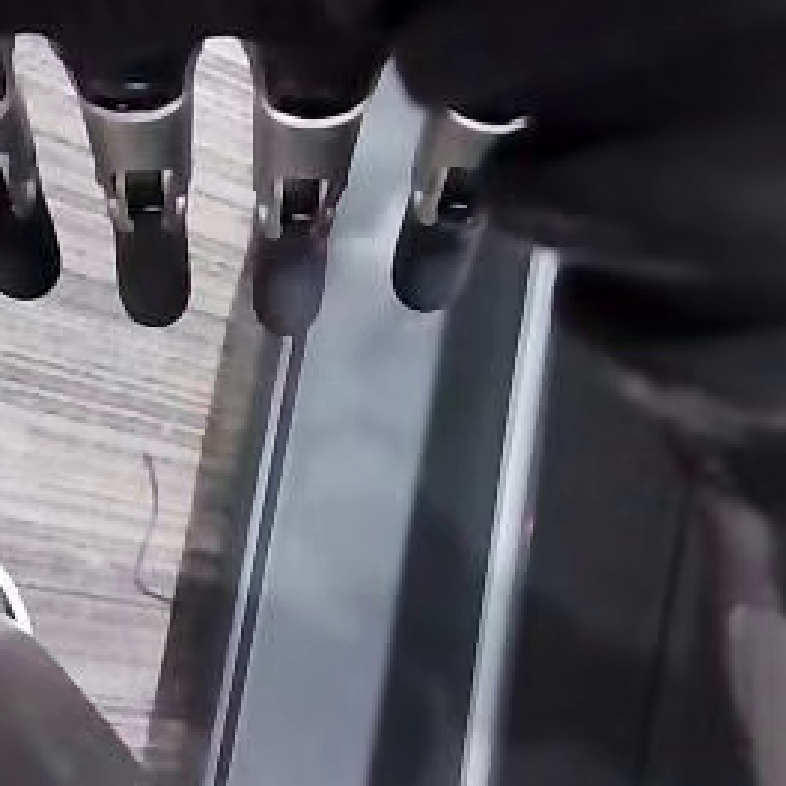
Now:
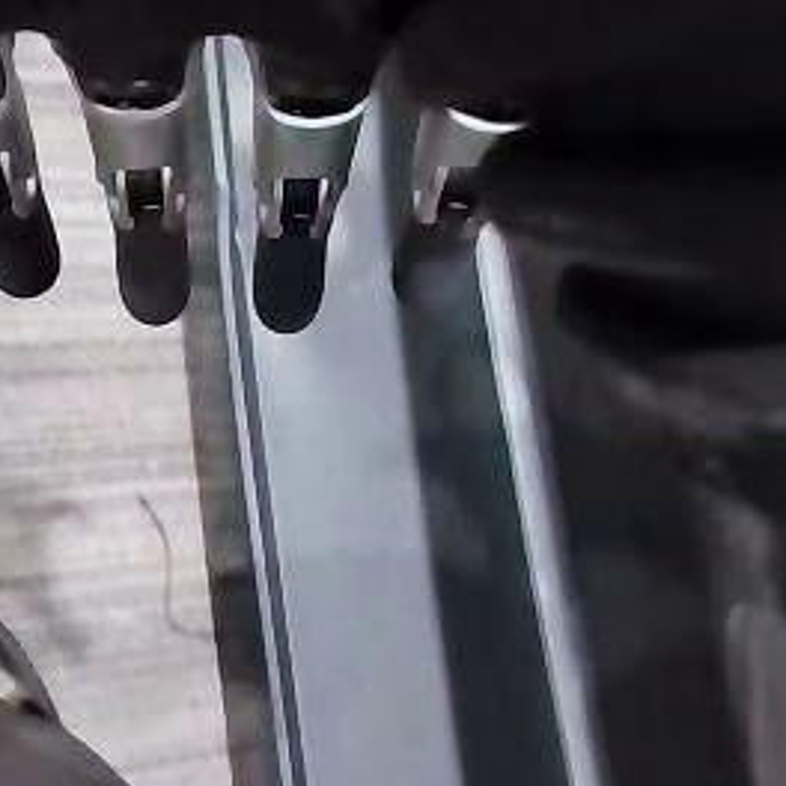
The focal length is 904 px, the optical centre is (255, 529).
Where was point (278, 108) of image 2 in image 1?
on the gripper
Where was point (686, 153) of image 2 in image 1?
on the gripper
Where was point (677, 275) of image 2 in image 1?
on the gripper
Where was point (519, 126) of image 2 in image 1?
on the gripper
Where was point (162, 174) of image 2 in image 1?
on the gripper
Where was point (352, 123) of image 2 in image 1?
on the gripper
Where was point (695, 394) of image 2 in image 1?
on the gripper
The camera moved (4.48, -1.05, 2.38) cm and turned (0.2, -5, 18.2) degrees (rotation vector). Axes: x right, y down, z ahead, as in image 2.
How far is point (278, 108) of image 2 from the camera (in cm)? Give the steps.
In image 1: it moves with the camera, so can't triangulate
Estimated depth ≈ 12.0 cm
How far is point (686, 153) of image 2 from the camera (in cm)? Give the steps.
In image 1: it moves with the camera, so can't triangulate
Estimated depth ≈ 6.1 cm
